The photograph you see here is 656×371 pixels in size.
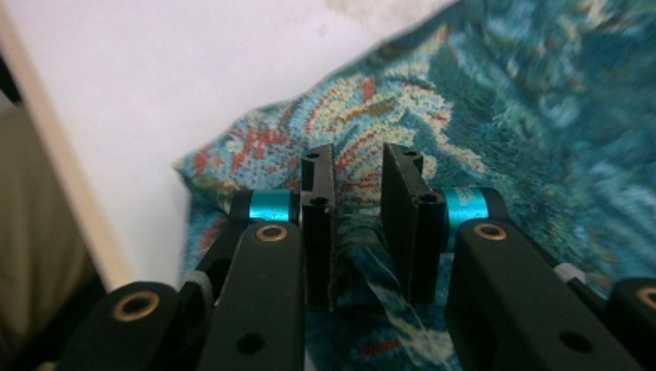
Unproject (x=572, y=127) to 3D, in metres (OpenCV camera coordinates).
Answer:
(0.098, -0.024, 0.148)

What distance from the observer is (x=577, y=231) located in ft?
0.387

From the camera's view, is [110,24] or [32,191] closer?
[110,24]

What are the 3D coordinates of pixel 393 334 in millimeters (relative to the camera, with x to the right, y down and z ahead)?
(17, 39, 97)

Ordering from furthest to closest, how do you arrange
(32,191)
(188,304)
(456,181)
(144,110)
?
(32,191) → (144,110) → (456,181) → (188,304)

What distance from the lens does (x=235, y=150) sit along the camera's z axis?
136 mm

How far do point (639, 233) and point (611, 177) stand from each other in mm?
21

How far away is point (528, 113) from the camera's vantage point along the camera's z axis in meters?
0.150

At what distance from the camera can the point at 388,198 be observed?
101mm

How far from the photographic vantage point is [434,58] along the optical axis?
0.154 metres

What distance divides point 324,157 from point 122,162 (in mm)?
81

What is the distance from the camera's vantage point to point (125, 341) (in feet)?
0.165

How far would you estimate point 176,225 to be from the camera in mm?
122

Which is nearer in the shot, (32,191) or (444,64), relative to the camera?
(444,64)

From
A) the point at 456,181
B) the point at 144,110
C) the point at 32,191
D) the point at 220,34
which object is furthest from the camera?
the point at 32,191

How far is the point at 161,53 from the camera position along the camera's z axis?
0.164 meters

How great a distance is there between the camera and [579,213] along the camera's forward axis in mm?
121

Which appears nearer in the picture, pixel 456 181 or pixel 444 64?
pixel 456 181

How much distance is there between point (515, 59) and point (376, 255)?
0.115 metres

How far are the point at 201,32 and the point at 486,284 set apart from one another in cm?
16.7

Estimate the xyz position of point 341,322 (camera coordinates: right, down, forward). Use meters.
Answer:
(0.004, 0.037, 0.100)

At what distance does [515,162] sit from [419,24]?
0.248ft

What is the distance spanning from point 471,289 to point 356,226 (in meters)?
0.049
